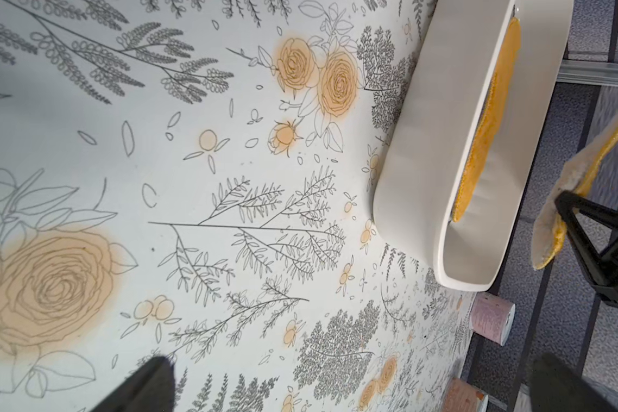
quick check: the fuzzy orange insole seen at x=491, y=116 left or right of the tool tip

right

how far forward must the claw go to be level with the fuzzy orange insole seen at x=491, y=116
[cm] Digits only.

32.7

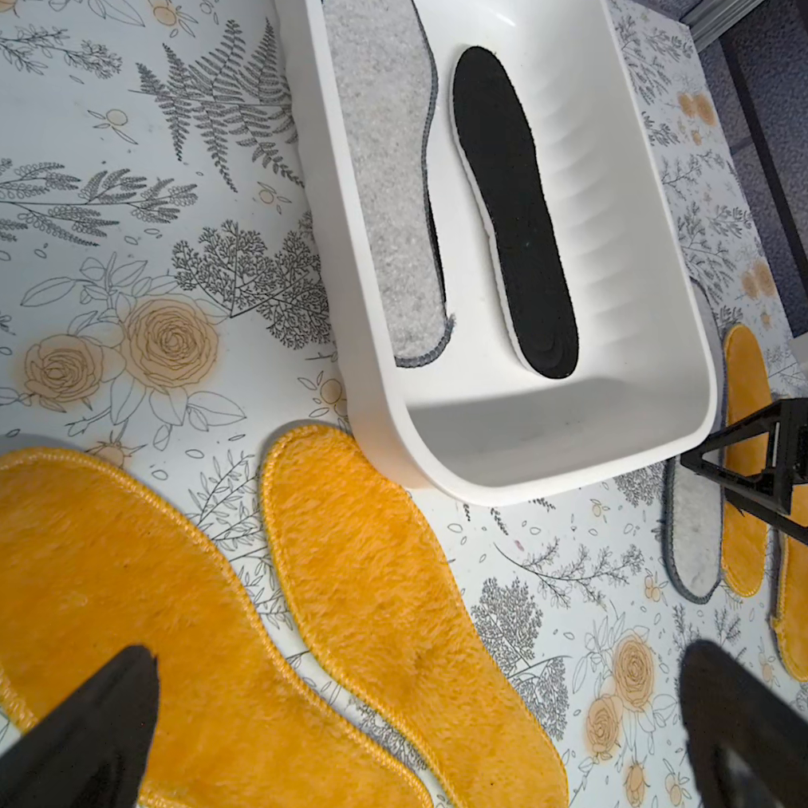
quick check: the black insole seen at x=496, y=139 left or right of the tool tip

right

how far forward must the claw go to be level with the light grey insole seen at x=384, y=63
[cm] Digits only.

30.5

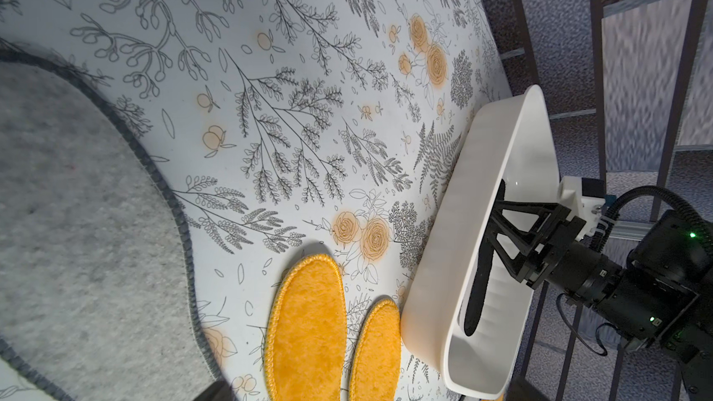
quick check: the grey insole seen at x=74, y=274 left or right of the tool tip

left

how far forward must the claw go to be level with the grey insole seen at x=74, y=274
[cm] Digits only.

4.4

